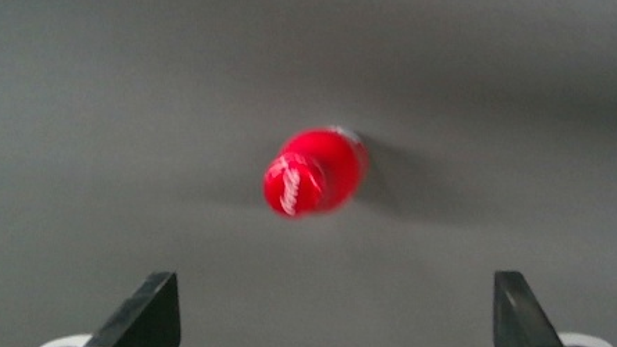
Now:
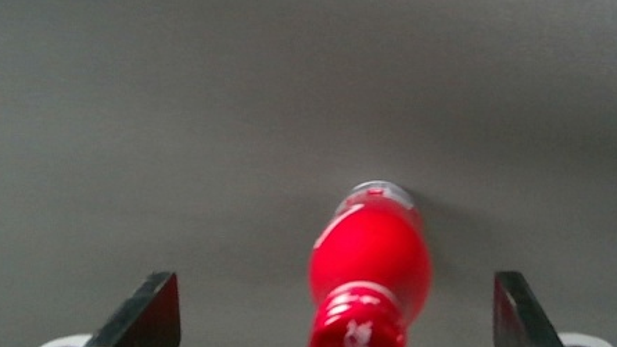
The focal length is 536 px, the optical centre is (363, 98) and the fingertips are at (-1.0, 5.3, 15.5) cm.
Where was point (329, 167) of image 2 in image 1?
[300, 118]
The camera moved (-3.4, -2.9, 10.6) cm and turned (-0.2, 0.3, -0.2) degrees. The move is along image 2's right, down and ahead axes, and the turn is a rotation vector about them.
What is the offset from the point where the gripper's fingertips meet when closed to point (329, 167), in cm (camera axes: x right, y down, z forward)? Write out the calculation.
Same point in image 1: (300, 118)
Lens distortion: small
Without the rotation = (300, 118) rotated by (0.2, -0.3, 0.2) degrees = (297, 116)
Disparity in y = 116 - 167 = -51 px
Pixels from centre = 116 - 98 = 18 px
Depth = (focal length · move down - pixels from centre · move ahead) / disparity = (536 · (-2.9) - 18 · 10.6) / (-51) = (-1554.4 - 190.8) / (-51) = -1745.2 / (-51) = 34.2 cm
Right of the camera = (x - centre x) · depth / focal length = (329 - 363) · 34.2 / 536 = -2.2 cm
Down from the camera = (y - centre y) · depth / focal length = (167 - 98) · 34.2 / 536 = 4.4 cm
Offset = (right, down, depth) - fingertips = (-2.2, 4.4, 34.2) - (-1.0, 5.3, 15.5) = (-1.2, -0.9, 18.7) cm
Would the fingertips close on that exact spot? no
